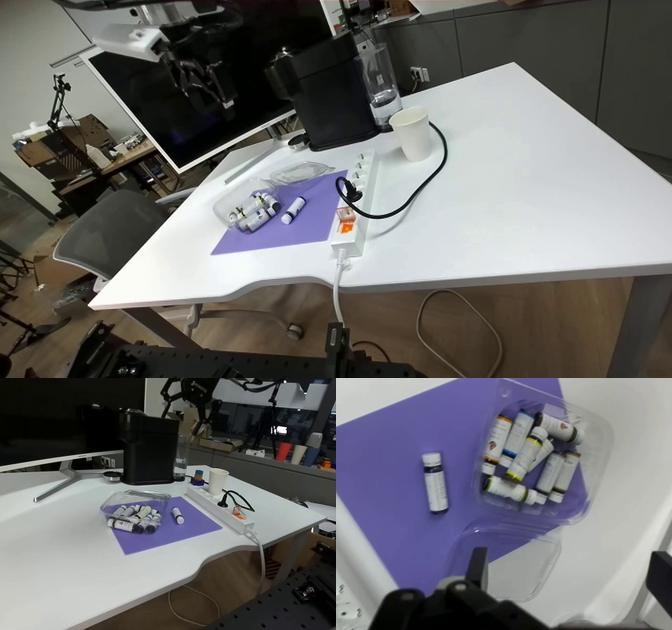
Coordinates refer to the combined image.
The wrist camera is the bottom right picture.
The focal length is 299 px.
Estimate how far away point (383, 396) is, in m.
0.35
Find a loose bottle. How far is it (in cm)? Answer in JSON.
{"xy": [437, 486], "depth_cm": 38.2}
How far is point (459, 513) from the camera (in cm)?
42.8
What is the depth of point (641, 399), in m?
0.48
